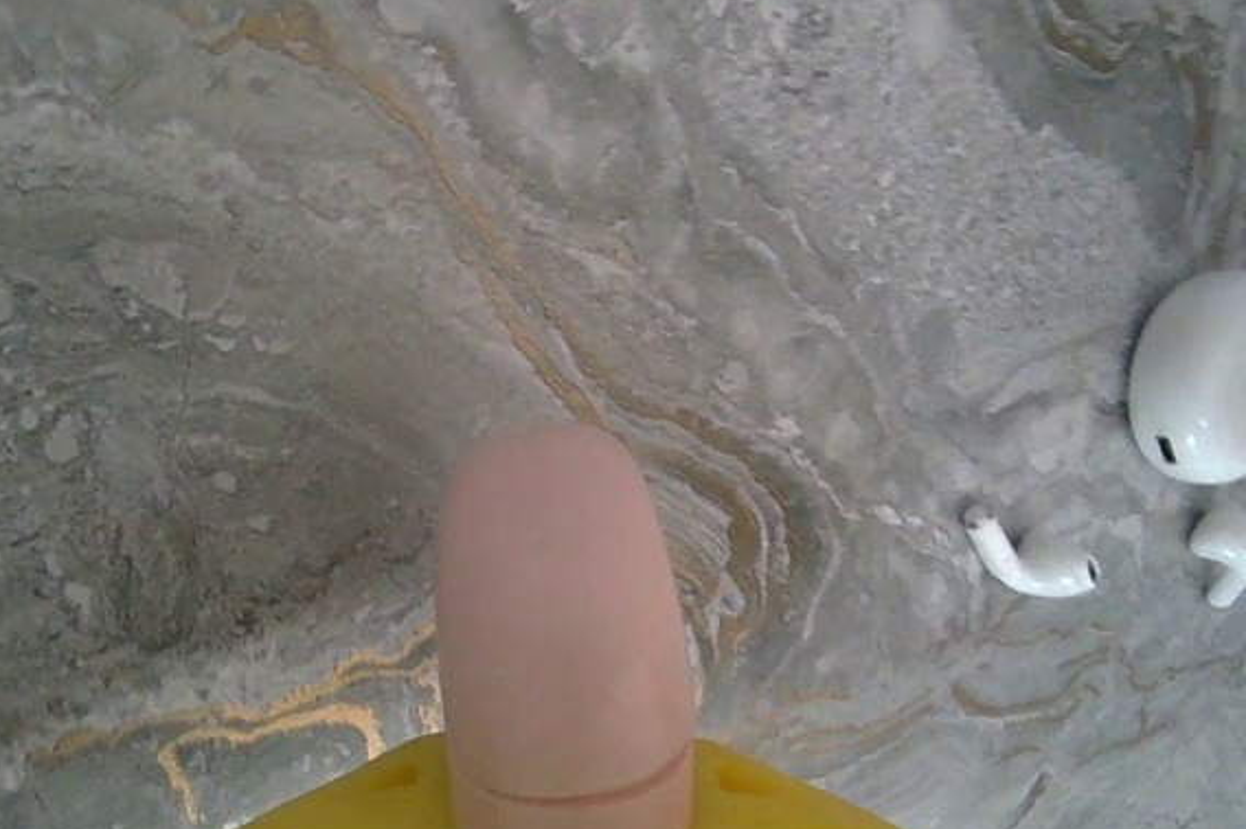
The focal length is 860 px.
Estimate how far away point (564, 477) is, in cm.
7.4
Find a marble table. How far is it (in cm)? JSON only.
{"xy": [172, 277], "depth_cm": 10.1}
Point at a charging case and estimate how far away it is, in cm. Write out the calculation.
Pixel: (1198, 382)
Opposite edges: (1186, 284), (1186, 481)
Span in the image = 481 - 284 = 197 px
True span ≈ 4.5 cm
Depth = focal length × true span / span in the image = 860 × 4.5 / 197 = 19.6 cm
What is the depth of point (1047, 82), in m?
0.170
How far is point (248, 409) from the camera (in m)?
0.107
